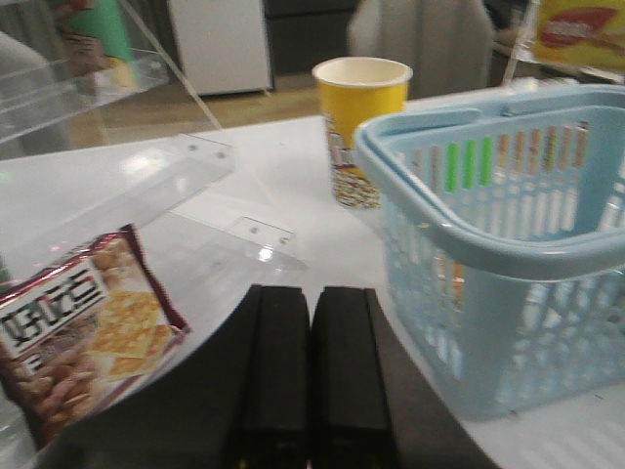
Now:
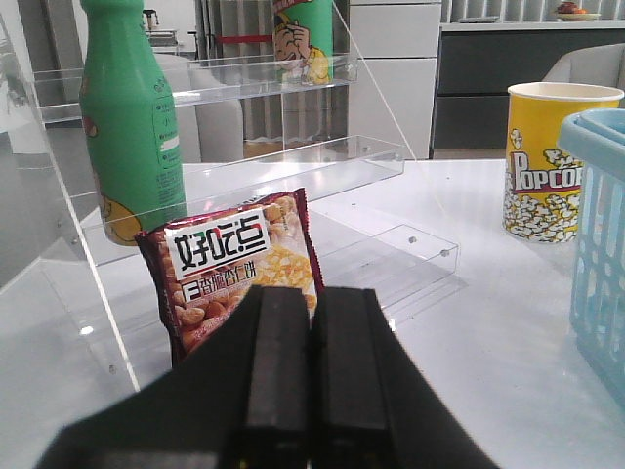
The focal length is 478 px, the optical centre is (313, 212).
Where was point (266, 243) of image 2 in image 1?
[103, 292]
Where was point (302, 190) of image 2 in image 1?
[130, 226]
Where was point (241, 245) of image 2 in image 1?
[76, 303]
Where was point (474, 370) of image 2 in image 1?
hidden
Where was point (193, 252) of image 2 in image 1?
[24, 326]
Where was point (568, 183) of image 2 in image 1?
hidden
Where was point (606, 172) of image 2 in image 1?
[387, 193]
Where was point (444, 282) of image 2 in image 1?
[288, 269]
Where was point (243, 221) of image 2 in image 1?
[72, 278]
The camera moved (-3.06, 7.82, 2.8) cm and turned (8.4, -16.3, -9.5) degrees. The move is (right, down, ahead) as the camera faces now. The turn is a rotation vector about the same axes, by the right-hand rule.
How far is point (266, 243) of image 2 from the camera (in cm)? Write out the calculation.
Same point in image 1: (103, 292)
Lens distortion: small
With the camera's turn undone = (103, 292) rotated by (-8.4, 16.3, 9.5) degrees = (232, 333)
Disparity in y = 333 − 243 = 90 px
Pixels from centre = 333 − 212 = 121 px
Depth = (focal length × move down − pixels from centre × move ahead) / disparity = (478 × 7.82 − 121 × 2.8) / 90 = (3737.96 − 338.8) / 90 = 3399.16 / 90 = 37.8 cm
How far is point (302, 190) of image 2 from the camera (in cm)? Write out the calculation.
Same point in image 1: (130, 226)
Lens distortion: small
With the camera's turn undone = (130, 226) rotated by (-8.4, 16.3, 9.5) degrees = (267, 276)
Disparity in y = 276 − 190 = 86 px
Pixels from centre = 276 − 212 = 64 px
Depth = (focal length × move down − pixels from centre × move ahead) / disparity = (478 × 7.82 − 64 × 2.8) / 86 = (3737.96 − 179.2) / 86 = 3558.76 / 86 = 41.4 cm
